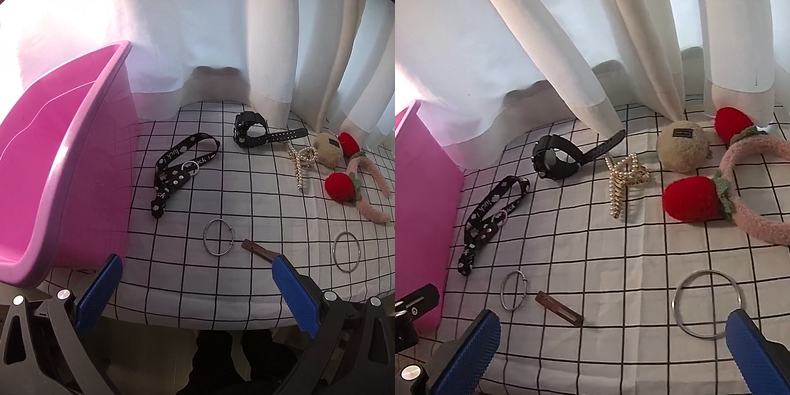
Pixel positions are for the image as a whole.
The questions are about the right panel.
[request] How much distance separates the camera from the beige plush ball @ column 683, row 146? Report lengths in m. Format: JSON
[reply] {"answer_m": 0.327}
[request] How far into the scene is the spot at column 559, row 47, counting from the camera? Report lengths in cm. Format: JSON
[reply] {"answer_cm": 30.7}
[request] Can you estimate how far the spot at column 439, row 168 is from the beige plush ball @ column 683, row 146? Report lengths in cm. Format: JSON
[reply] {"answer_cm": 38.7}
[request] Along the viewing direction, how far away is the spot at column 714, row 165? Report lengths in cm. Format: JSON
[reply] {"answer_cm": 34.3}
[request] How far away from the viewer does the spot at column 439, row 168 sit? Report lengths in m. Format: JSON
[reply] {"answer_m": 0.435}
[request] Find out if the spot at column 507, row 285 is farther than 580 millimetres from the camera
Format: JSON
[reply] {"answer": false}
